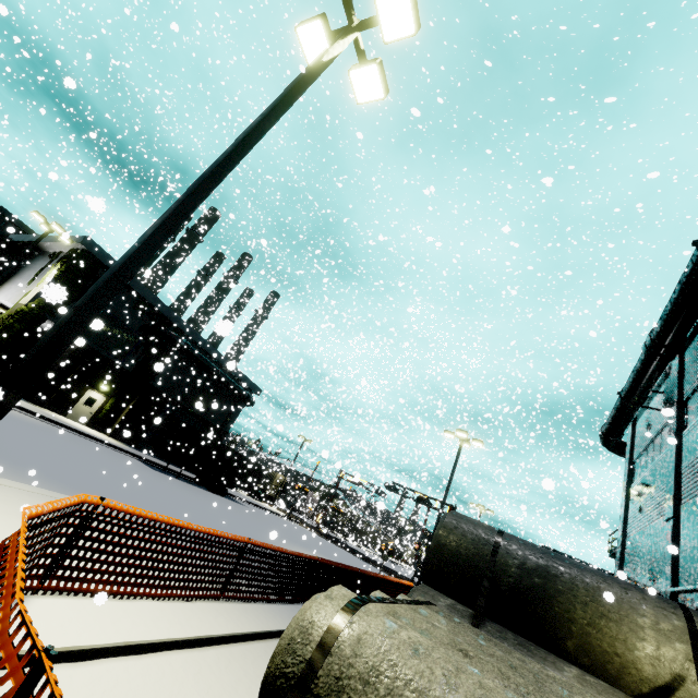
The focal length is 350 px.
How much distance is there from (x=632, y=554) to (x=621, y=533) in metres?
2.03

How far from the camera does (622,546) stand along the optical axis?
62.0 feet

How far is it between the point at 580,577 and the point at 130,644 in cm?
768

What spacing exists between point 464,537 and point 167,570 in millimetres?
5898

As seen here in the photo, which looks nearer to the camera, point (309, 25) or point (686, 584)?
point (309, 25)

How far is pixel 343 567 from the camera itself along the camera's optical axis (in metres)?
10.8

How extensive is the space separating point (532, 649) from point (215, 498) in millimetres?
23895

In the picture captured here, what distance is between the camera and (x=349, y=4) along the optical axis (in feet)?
20.5

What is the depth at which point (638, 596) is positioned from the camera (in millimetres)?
6480

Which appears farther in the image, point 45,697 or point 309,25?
point 309,25

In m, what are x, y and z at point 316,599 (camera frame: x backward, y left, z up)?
(-2.66, 0.24, -1.91)

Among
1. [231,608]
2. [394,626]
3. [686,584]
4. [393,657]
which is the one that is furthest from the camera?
[686,584]

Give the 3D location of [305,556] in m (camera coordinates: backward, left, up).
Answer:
(-8.85, 1.09, -5.27)

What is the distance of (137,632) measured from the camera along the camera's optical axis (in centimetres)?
427

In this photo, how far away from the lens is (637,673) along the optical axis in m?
5.78

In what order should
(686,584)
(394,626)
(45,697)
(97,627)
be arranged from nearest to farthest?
(394,626)
(45,697)
(97,627)
(686,584)

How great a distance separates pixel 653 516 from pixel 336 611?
19.8 metres

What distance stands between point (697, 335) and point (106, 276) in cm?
2061

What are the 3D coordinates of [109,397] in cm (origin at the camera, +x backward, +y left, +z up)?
(-2731, 1873, -380)

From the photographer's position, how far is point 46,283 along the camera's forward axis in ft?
73.8

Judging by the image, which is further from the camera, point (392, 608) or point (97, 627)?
point (97, 627)

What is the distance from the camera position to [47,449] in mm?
13219

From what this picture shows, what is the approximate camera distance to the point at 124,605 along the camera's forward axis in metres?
4.69
